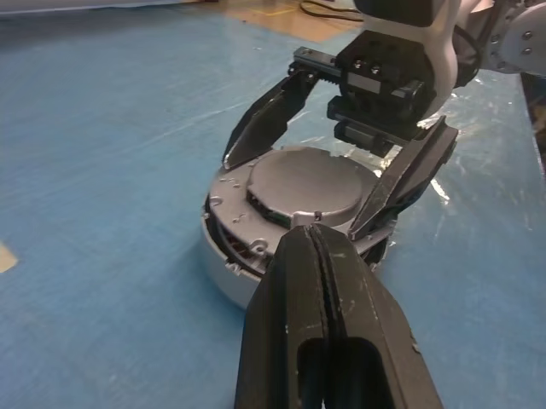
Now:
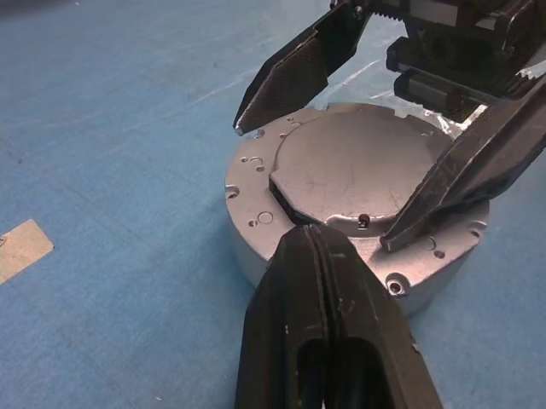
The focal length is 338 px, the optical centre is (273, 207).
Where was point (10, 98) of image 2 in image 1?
out of view
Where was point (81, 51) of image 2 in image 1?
[42, 93]
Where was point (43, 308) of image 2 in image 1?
[8, 312]
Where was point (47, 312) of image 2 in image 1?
[12, 315]
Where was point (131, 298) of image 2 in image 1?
[92, 301]
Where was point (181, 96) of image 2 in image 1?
[137, 136]
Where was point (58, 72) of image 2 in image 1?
[19, 110]
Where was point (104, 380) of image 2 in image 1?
[67, 366]
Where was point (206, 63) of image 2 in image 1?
[161, 108]
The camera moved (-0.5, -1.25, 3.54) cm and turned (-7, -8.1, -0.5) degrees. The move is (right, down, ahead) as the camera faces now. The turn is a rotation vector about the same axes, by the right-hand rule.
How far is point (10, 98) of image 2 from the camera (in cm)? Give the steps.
Same point in image 1: out of view, so can't triangulate
Estimated depth: about 22.3 cm
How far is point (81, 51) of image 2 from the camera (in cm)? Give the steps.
Same point in image 1: (42, 93)
Lens distortion: small
Without the rotation = (42, 93) rotated by (7, 8.1, 0.5) degrees = (98, 55)
Disparity in x = 98 - 81 = 17 px
Pixels from centre = 98 - 273 = -175 px
Depth = (focal length * move right - pixels from centre * move ahead) / disparity = (338 * (-0.5) - (-175) * 3.54) / 17 = (-169 - (-619.5)) / 17 = 450.5 / 17 = 26.5 cm
